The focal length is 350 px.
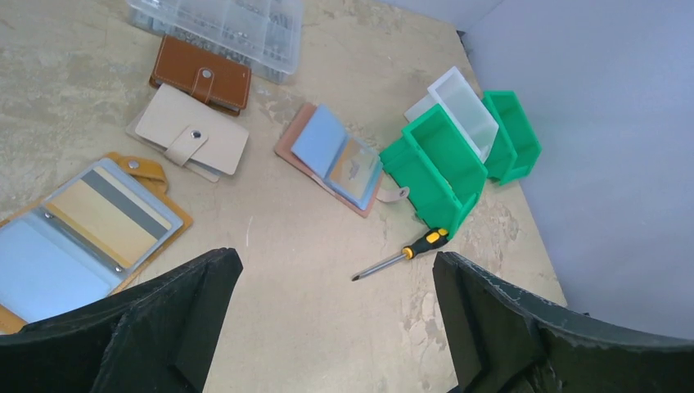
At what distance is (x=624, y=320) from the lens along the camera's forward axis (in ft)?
2.219

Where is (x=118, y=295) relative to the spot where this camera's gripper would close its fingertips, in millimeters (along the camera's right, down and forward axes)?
(-54, 1, -57)

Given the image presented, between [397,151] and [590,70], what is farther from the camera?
[590,70]

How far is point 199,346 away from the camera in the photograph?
4.44 inches

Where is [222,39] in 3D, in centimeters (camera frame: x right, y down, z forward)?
(-15.9, -19.5, 42.6)

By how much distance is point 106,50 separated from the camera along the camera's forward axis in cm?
38.0

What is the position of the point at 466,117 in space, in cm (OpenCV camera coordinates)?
(21.8, -15.7, 67.2)

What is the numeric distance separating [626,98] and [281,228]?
0.689 m

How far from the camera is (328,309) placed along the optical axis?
0.426 metres

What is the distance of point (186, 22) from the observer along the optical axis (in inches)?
15.97

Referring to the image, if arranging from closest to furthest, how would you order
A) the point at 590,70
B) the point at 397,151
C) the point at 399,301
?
the point at 399,301, the point at 397,151, the point at 590,70

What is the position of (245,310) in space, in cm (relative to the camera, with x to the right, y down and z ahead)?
(-11.4, 11.8, 37.1)

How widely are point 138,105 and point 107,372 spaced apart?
0.385m

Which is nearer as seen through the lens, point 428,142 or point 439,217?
point 439,217

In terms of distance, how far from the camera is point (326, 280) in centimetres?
43.7

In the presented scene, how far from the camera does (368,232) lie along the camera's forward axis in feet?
1.639

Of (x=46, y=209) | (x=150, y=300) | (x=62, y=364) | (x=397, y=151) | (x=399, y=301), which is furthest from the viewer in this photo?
(x=397, y=151)

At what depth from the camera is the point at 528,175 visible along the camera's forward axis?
32.63 inches

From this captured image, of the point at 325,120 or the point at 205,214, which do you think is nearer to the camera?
the point at 205,214

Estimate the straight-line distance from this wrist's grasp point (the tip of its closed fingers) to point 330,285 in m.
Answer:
0.302

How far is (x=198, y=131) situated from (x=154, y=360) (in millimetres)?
335

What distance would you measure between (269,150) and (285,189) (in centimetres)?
5.5

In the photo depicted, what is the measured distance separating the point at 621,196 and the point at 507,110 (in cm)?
27.8

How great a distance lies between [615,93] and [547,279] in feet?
1.276

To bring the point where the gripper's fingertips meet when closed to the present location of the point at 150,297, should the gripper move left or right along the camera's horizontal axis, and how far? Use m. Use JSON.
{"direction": "left", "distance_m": 0.044}

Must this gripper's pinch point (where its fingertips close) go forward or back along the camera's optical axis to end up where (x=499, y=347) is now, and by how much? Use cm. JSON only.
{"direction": "back", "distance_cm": 6.2}

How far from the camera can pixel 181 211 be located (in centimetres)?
36.2
